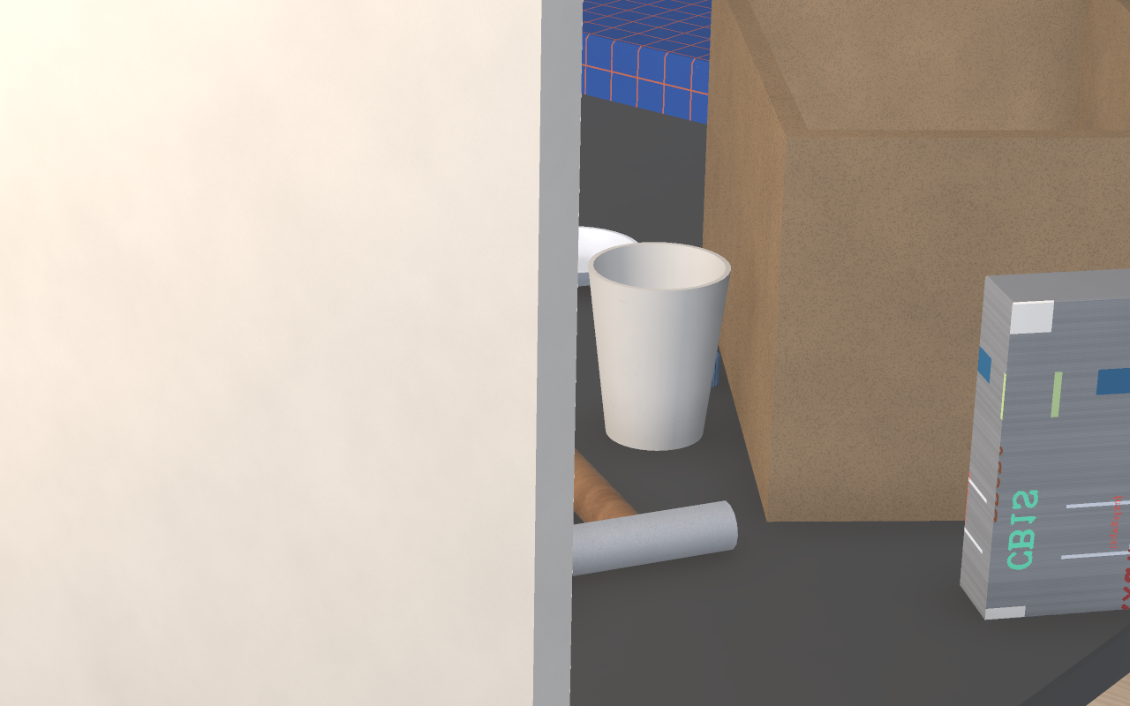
Input: So how much further back is the spot at (1034, 295) than the spot at (561, 492), then? Use metres. Tell me briefly.
Output: By about 0.38 m.
Input: How far is the spot at (1096, 322) from where the picture was taken? Use metres. Answer in a sentence.
Output: It's 1.23 m away.
Input: is the spot at (929, 478) more distant from the lens than the spot at (584, 20)
Write 1 for yes and 0 for no.
Output: 0
Input: From this vantage point, how far off is the cup @ (657, 339)? Use metres. Answer in a sentence.
Output: It's roughly 1.43 m from the lens.
